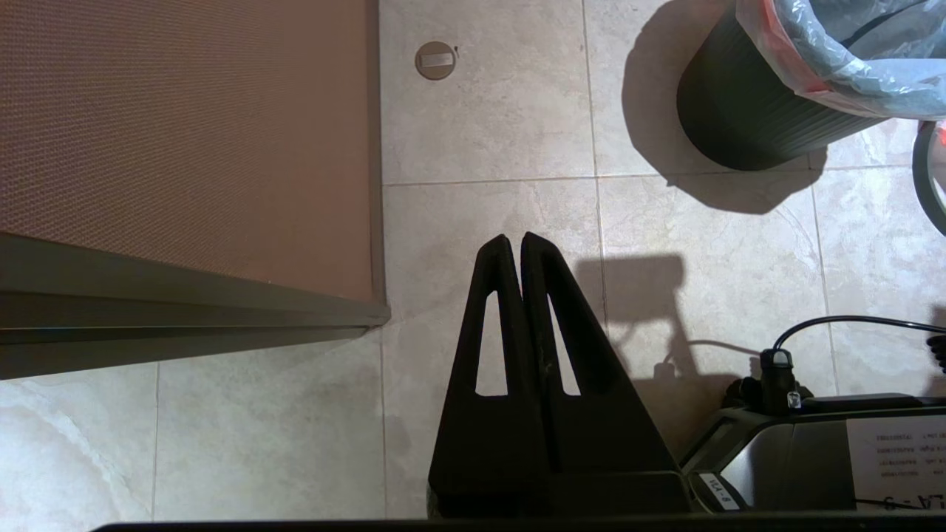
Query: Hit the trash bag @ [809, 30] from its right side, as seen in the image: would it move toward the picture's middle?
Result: yes
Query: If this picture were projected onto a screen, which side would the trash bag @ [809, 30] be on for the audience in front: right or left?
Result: right
